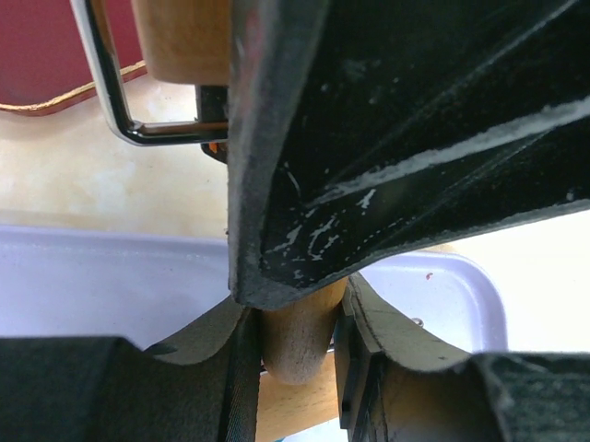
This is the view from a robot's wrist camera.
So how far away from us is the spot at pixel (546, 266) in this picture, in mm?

245 mm

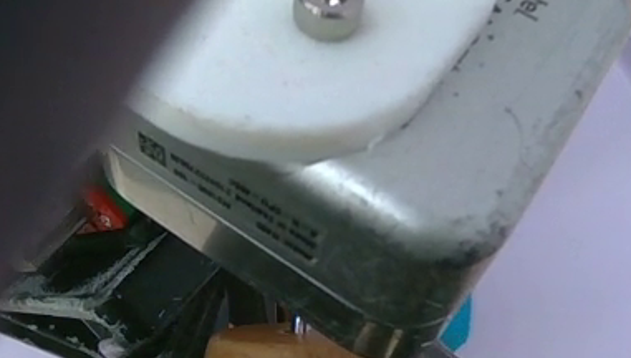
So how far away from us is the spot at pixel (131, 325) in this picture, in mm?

104 mm

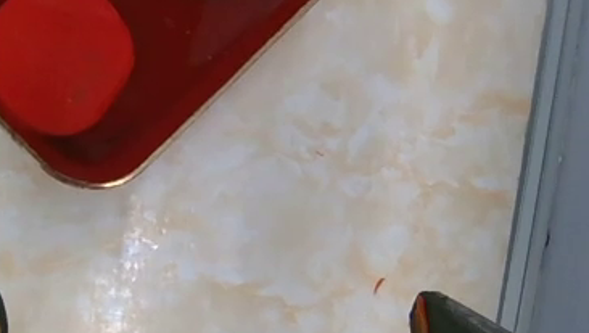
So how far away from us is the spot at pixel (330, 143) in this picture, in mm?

345 mm

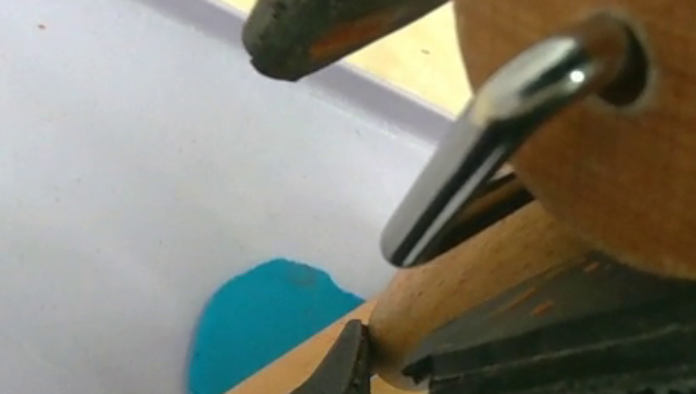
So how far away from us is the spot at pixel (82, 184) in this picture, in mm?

204 mm

